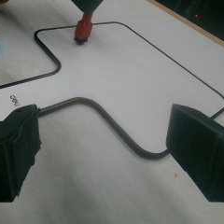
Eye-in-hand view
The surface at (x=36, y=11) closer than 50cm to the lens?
yes
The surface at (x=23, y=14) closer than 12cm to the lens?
no
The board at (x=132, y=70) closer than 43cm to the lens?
yes
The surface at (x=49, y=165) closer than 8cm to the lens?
no
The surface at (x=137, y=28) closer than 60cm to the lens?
yes
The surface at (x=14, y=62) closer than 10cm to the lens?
no
